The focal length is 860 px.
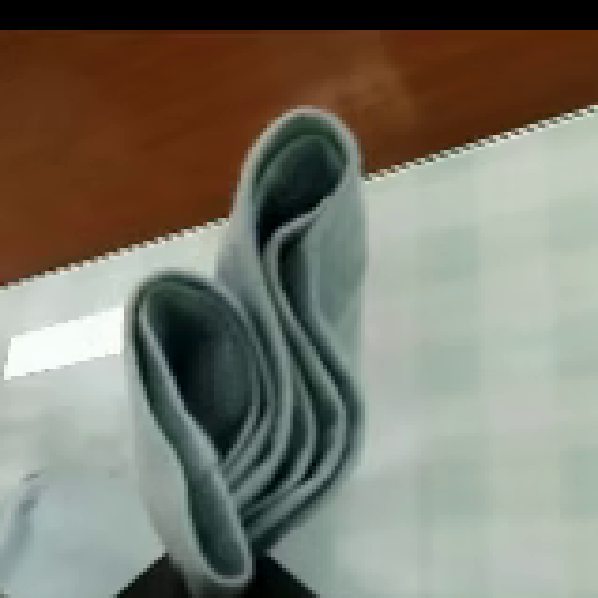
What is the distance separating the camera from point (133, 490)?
57.0cm

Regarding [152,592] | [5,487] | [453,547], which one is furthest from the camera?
[5,487]

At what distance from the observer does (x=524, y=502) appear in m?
0.448

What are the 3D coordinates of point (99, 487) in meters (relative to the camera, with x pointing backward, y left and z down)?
(-0.587, 0.139, 0.132)

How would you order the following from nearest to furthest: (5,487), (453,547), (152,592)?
(152,592) < (453,547) < (5,487)

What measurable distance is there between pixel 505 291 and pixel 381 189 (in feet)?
0.400

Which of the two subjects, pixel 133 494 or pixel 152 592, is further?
pixel 133 494

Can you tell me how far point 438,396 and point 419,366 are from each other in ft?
0.078

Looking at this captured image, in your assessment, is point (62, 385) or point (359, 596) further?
point (62, 385)

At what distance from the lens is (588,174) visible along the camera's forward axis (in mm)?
527

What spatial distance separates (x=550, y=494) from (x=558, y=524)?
0.62 inches

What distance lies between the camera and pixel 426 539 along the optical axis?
0.461 m

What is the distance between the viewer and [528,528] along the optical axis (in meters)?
0.440

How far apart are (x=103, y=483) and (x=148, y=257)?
18.4cm

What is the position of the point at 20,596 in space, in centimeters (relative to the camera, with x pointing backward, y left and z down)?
(-57.0, 19.4, 20.7)

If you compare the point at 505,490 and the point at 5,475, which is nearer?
the point at 505,490

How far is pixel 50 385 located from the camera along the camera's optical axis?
2.158 ft

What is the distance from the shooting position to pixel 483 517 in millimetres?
454

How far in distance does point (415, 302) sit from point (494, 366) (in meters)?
0.068

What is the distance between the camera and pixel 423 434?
492 mm

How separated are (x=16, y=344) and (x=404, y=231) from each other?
339mm

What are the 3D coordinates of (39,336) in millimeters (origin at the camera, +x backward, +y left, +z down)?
(-693, 213, 30)

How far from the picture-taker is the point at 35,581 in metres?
0.571
